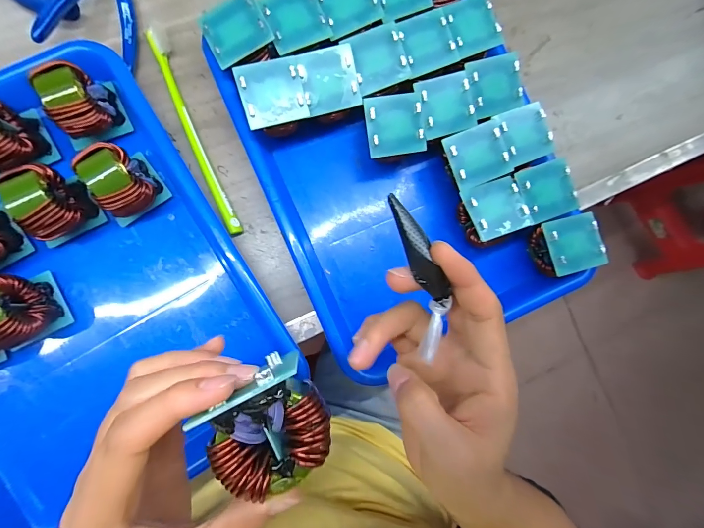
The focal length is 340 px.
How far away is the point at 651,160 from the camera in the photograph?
0.357 meters

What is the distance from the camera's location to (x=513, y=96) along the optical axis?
0.941 ft

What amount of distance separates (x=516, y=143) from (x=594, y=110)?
6.32 inches

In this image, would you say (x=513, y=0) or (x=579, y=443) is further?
(x=579, y=443)

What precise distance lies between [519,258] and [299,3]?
28.6cm

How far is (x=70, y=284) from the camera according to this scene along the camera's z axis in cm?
26.7

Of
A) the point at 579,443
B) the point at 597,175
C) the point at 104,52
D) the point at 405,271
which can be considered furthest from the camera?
the point at 579,443

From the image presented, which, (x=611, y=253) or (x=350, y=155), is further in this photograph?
(x=611, y=253)

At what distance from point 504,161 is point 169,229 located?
280mm

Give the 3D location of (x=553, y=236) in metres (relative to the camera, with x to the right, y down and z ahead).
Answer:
(0.161, -0.022, 0.270)

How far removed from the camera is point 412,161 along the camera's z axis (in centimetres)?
30.8

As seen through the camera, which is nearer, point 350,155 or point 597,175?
point 350,155

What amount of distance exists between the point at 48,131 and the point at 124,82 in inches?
2.94

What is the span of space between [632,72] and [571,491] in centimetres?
152.3

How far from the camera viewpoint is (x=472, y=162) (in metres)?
0.270

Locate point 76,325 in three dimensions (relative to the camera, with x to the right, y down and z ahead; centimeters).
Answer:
(-21.8, 4.9, 26.7)

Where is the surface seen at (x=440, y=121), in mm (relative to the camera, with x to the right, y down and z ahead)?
(71, -116, 272)

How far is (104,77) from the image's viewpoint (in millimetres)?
270

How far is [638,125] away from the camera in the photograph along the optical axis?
362 millimetres

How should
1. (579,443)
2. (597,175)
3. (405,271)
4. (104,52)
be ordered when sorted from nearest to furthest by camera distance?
(405,271), (104,52), (597,175), (579,443)

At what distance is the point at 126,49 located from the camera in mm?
282

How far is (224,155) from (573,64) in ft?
1.197

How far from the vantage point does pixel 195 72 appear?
30.0cm
